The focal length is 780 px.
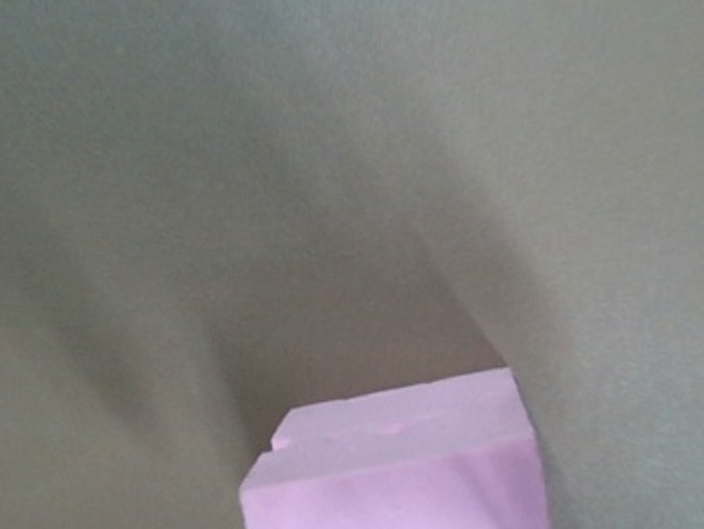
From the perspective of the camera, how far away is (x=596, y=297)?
202 millimetres

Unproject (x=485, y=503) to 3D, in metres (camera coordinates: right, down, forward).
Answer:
(0.027, 0.048, 0.152)

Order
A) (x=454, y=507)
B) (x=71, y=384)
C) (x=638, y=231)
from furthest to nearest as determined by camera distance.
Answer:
(x=71, y=384)
(x=638, y=231)
(x=454, y=507)

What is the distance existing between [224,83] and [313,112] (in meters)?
0.024

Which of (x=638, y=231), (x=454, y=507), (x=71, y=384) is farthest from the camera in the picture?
(x=71, y=384)

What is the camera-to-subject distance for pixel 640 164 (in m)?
0.198

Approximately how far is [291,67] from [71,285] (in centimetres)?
8.3

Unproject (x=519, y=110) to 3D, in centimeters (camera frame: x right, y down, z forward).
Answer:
(4.3, -3.9, 20.0)

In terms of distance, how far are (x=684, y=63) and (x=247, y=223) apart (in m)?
0.119

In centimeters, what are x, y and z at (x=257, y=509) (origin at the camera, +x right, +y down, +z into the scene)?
(-1.9, 5.0, 15.8)

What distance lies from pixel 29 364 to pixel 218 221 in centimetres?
6.8

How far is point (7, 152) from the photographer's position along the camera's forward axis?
219 millimetres

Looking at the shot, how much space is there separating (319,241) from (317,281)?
11 mm

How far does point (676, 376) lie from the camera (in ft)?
0.661

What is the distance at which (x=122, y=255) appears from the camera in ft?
0.714

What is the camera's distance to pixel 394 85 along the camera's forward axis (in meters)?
0.204

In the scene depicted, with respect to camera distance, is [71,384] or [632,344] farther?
[71,384]

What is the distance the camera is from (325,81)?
206mm

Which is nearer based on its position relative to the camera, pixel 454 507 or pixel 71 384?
pixel 454 507

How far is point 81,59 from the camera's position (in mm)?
214

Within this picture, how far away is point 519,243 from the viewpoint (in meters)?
0.204

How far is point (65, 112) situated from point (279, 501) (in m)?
0.120

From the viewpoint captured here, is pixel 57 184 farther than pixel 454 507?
Yes
